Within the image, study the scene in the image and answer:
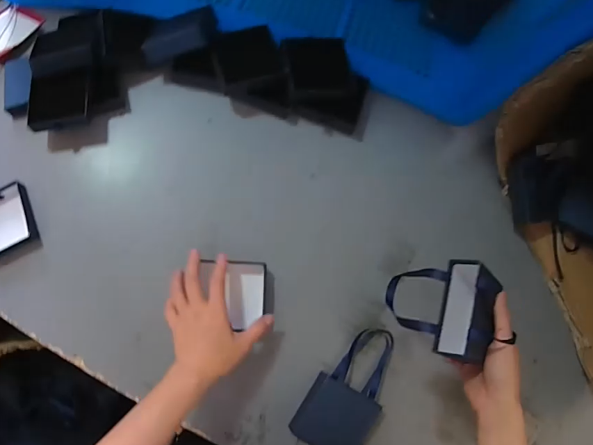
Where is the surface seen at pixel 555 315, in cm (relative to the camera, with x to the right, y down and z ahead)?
(45.8, 14.2, 64.4)

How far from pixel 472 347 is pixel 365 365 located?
236 mm

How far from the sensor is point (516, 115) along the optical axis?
1.805 ft

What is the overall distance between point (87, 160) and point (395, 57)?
494mm

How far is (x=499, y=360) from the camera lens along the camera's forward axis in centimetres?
39.2

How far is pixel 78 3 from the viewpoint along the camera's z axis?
57.5 cm

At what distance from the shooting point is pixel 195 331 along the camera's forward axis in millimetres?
466

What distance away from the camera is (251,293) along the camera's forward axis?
552 mm

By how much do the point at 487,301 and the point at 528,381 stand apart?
37.2 cm

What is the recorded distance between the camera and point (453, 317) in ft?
1.350

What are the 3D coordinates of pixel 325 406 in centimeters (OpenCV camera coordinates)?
(4.3, 24.5, 54.2)

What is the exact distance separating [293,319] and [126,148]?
33.1 centimetres

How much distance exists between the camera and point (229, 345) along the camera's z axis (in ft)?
1.516

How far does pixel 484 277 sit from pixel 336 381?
0.862ft

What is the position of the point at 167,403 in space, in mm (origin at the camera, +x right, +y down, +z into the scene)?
(-129, 180, 392)

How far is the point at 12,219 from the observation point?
494mm

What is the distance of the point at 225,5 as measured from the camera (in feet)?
1.976
